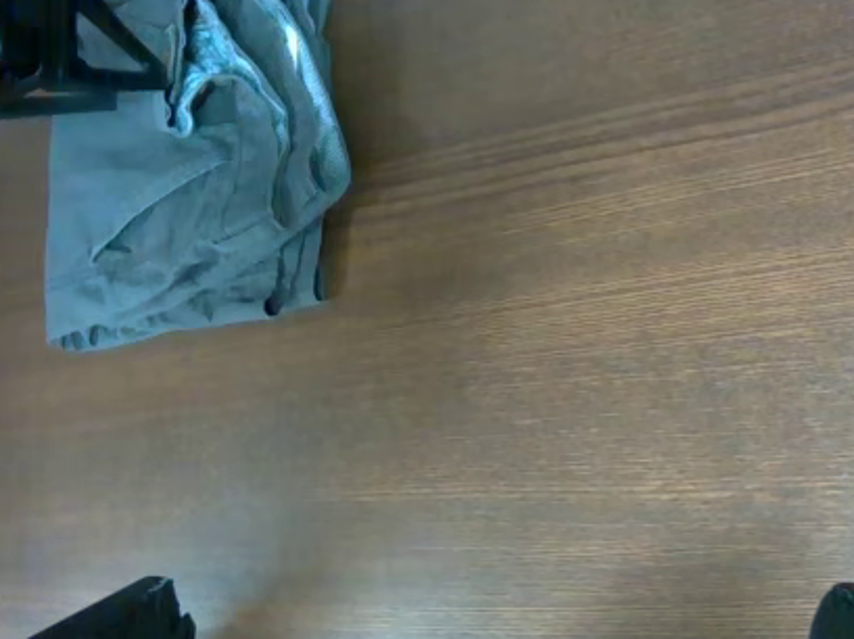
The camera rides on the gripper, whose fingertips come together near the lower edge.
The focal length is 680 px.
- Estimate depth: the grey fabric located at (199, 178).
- 0.454 m
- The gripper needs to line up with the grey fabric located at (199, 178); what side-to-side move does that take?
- left by 0.203 m
